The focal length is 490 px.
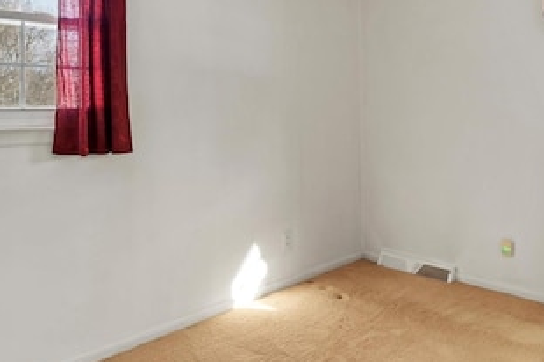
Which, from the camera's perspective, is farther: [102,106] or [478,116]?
[478,116]

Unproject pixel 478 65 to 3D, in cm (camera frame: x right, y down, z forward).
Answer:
(144, -80, 317)

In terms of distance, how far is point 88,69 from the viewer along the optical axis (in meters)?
2.59

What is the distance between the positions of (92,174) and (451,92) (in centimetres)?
237

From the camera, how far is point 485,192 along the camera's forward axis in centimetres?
327

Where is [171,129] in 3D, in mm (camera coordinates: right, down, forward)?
(-567, -319, 2987)

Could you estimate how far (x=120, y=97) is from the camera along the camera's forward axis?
2.70 metres

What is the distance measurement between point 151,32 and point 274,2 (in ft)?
3.15

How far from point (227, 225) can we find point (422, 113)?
64.5 inches

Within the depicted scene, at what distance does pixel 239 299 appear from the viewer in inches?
134

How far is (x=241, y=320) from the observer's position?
3.17 m

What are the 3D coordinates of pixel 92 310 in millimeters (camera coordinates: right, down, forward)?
(-883, 632, 2810)

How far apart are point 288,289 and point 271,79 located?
4.87ft

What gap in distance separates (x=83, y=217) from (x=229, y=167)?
90 cm

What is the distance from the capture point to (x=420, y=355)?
8.45 feet

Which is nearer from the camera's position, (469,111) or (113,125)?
(113,125)

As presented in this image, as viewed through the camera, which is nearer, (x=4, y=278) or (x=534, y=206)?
(x=4, y=278)

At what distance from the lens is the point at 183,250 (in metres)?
3.12

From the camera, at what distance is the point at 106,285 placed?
9.34 feet

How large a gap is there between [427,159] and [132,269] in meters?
2.13

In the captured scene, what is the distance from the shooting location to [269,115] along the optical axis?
11.3ft
